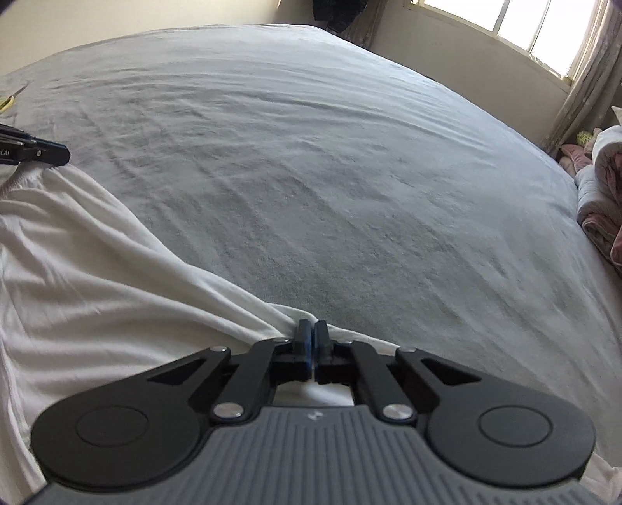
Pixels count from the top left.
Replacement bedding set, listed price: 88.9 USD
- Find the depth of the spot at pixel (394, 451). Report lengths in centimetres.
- 4.5 centimetres.
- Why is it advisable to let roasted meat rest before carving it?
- Resting helps the meat retain its juices when it is carved.
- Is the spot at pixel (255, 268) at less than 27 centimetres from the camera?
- Yes.
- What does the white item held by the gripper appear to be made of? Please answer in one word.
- Fabric
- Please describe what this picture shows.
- A black and grey gripper holds a piece of white cloth over a broad grey sheeted surface, with a second dark gripper at the left and a bright window in the background.
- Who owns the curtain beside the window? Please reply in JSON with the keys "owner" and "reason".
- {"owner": null, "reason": "The owner of the curtain cannot be determined from the photo."}
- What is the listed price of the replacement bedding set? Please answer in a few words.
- 88.9 USD
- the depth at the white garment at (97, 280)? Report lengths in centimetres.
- 12.2 centimetres.
